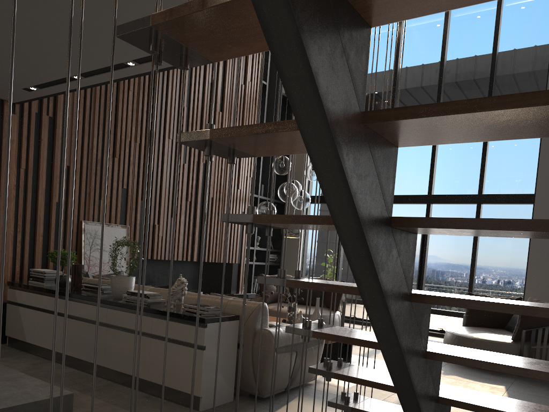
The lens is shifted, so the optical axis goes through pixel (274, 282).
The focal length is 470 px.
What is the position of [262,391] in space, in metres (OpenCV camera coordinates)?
(-0.09, 0.88, 3.77)

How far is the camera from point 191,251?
7.64 metres

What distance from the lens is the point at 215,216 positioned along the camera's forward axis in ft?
26.3

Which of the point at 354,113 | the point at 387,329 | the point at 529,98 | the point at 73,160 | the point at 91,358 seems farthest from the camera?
the point at 91,358

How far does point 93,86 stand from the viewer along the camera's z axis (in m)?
4.42

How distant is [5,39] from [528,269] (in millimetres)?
7410

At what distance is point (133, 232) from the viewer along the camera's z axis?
6.64 m

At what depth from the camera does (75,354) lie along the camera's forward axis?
4.35m

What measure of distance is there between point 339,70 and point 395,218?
47cm

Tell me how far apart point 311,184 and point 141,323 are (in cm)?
896

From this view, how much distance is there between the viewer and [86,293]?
445 centimetres

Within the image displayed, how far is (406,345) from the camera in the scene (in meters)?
1.53

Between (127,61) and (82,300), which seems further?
(82,300)

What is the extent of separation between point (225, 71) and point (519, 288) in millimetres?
6100

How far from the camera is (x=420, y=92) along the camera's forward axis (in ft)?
28.5

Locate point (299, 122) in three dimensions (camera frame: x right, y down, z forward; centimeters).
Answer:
(5, -34, 101)

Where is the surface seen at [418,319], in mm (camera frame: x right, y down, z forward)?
(500, 130, 1623)

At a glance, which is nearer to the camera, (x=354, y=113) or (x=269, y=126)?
(x=354, y=113)

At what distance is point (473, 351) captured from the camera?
5.96ft

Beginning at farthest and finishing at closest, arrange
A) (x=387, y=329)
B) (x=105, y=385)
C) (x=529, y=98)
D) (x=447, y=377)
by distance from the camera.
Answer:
(x=447, y=377) > (x=105, y=385) > (x=387, y=329) > (x=529, y=98)

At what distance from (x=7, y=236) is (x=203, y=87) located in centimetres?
394

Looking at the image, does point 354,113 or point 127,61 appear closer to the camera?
point 354,113

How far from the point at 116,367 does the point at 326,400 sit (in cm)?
235
